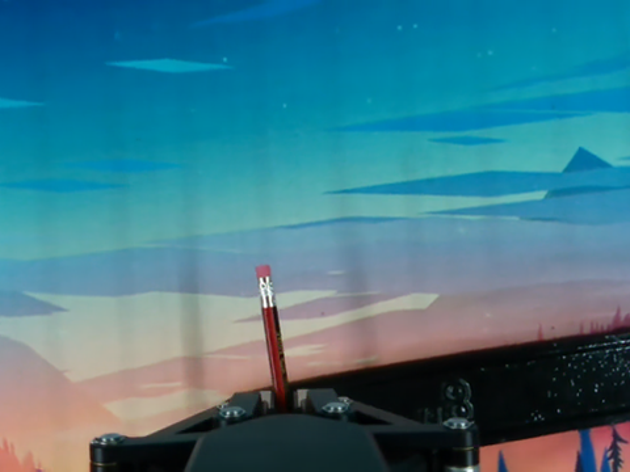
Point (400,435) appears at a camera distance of 13.6cm.
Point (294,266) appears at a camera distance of 32.2cm.
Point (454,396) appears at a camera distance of 31.0cm.
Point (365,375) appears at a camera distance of 31.3cm.
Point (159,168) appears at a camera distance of 32.2cm.
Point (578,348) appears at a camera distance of 31.8cm.
